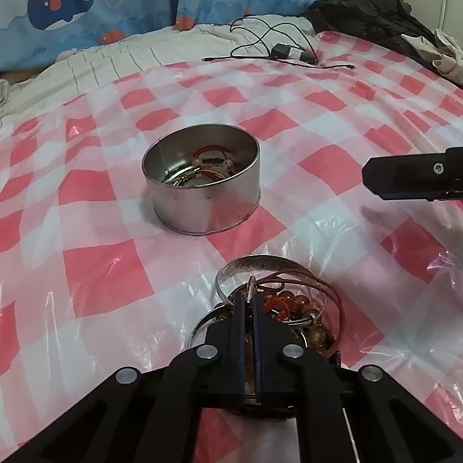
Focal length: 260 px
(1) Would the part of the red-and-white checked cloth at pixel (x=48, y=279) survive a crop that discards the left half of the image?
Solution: no
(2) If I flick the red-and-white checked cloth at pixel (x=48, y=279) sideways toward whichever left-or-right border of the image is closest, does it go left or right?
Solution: left
